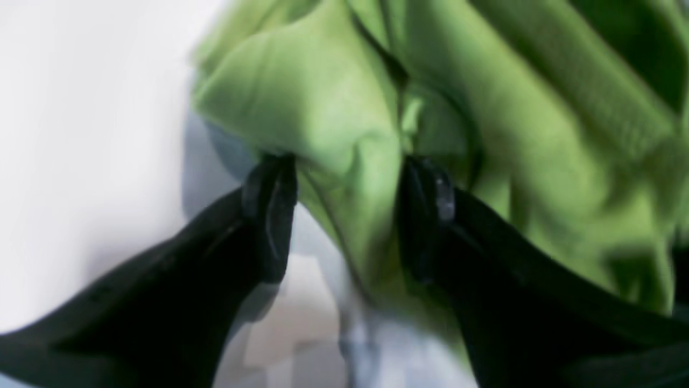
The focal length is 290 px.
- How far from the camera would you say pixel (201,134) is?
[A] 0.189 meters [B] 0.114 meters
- [B]
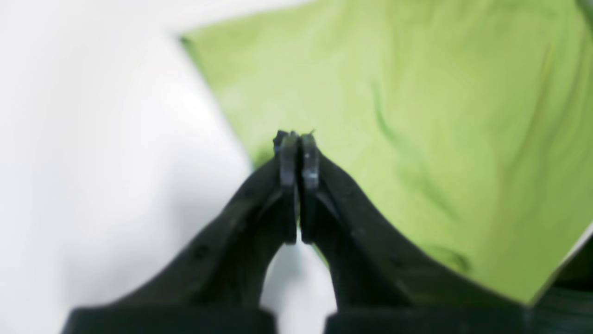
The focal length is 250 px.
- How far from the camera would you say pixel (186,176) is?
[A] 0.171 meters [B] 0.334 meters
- [A]
